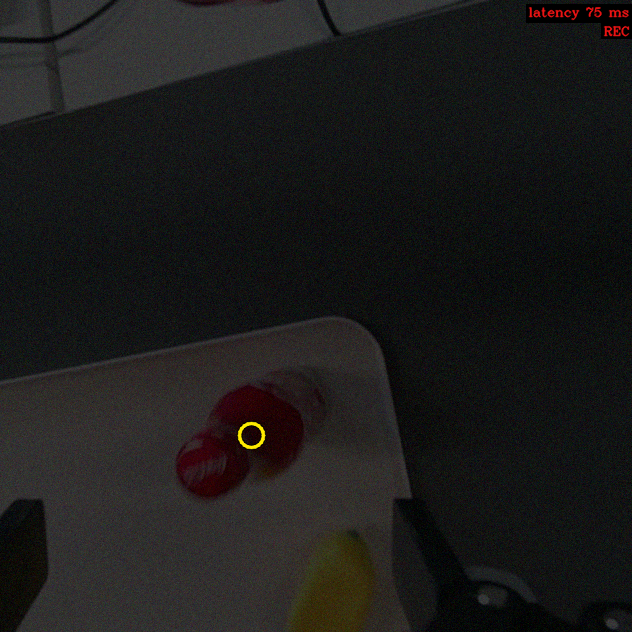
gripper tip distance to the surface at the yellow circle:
147 mm
